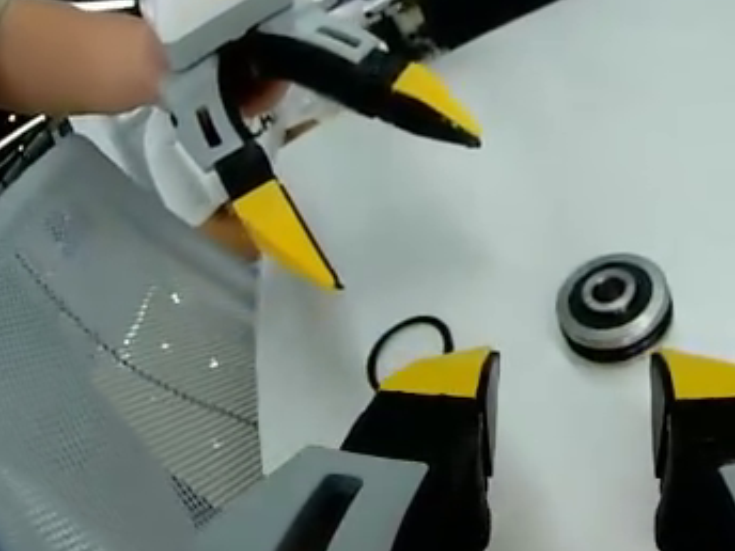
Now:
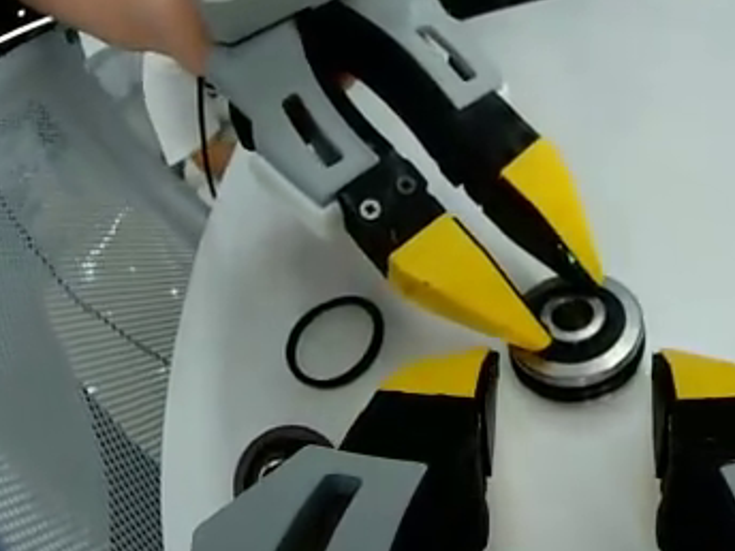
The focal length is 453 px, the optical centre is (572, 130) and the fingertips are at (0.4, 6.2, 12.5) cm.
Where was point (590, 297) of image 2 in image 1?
[622, 273]
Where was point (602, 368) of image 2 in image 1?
[638, 328]
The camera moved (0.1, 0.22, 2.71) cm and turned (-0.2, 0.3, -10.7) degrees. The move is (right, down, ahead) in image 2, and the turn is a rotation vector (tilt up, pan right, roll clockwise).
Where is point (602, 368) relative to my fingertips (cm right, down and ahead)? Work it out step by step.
Same point in image 1: (638, 328)
Lens distortion: too large to triangulate
Estimated depth ≈ 11.3 cm
Right of the camera ≈ 0.8 cm
Down from the camera ≈ 6.6 cm
From the fingertips = (right, down, depth) − fingertips = (0.8, 6.6, 11.3) − (0.4, 6.2, 12.5) = (0.4, 0.4, -1.2) cm
Between the fingers? yes
